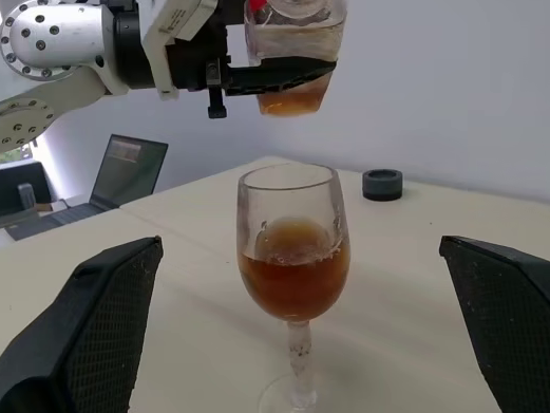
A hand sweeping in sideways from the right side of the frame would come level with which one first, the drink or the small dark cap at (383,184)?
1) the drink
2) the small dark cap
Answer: 2
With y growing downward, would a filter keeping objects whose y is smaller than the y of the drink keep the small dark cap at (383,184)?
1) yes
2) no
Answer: 2
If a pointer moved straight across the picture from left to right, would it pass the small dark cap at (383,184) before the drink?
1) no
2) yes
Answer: 1
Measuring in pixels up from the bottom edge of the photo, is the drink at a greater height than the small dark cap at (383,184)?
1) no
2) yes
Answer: 2
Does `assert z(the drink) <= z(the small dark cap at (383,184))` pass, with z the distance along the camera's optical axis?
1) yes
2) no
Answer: 1
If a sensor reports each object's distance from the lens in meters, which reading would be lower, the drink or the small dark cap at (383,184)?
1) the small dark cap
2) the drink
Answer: 2
